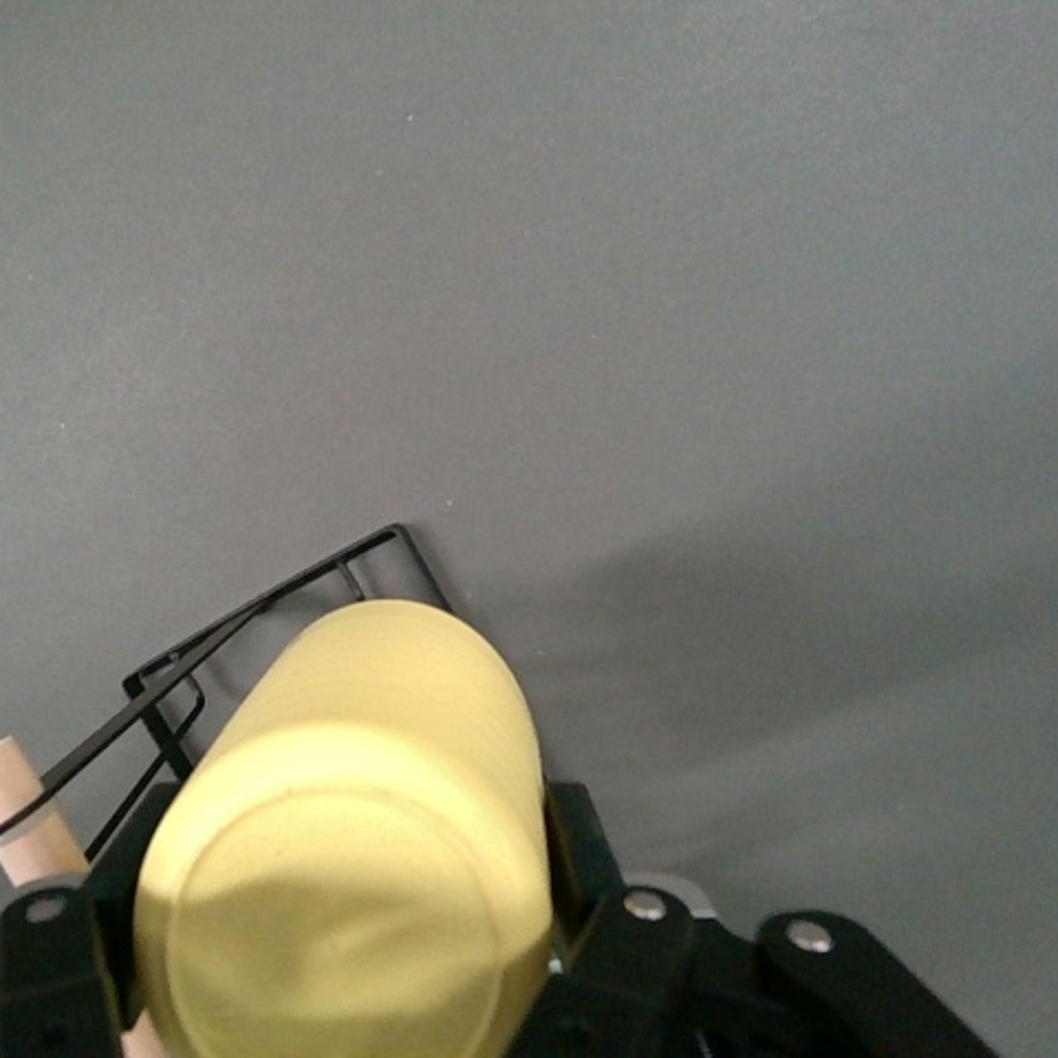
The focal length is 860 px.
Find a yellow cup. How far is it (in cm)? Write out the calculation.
Pixel: (344, 882)
Endpoints: (159, 828), (543, 828)
Size in pixels = 543 − 159 = 384 px
Physical size ≈ 5.5 cm
Distance = focal length × physical size ÷ size in pixels = 860 × 5.5 ÷ 384 = 12.3 cm
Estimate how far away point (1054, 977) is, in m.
0.325
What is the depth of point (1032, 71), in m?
0.281
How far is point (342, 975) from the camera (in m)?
0.113
